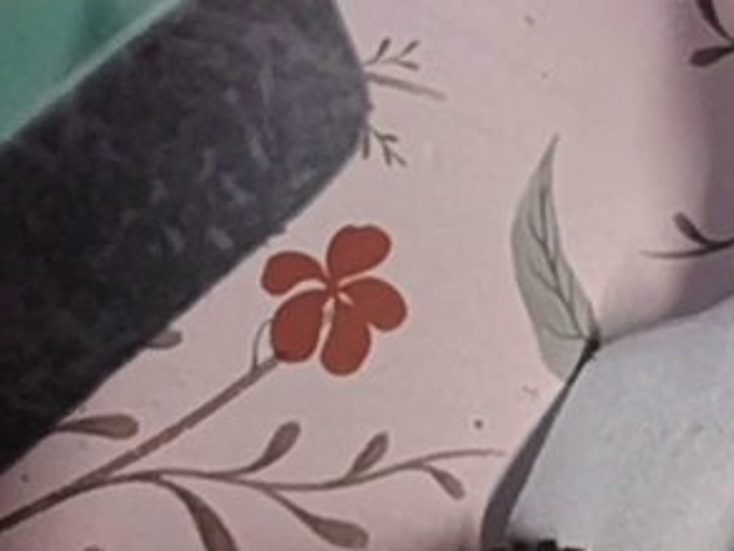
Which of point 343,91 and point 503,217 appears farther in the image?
point 503,217

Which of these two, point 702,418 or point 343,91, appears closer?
point 343,91

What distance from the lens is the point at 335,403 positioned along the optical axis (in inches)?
4.07

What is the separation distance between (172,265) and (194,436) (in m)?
0.06

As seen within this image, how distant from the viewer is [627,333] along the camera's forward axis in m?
0.11

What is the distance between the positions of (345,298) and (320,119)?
5.4cm

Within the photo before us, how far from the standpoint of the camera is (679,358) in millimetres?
104

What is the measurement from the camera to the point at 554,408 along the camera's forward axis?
0.346 ft

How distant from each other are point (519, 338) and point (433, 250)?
0.01m

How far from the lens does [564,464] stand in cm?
10.3

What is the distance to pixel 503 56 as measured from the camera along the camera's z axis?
11.1 cm

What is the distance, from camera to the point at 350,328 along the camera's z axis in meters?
0.10

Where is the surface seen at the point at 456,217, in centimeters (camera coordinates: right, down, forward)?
(1.1, -0.7, 10.8)

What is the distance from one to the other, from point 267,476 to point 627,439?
45 millimetres

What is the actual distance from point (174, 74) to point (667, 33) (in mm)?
89

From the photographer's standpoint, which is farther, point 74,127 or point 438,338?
point 438,338

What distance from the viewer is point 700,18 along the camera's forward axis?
0.375ft

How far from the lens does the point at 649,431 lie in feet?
0.34

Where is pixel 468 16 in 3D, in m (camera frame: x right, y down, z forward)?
(0.013, -0.035, 0.111)

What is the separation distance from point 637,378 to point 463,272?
26mm

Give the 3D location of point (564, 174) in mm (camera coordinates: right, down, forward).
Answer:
(26, -13, 109)
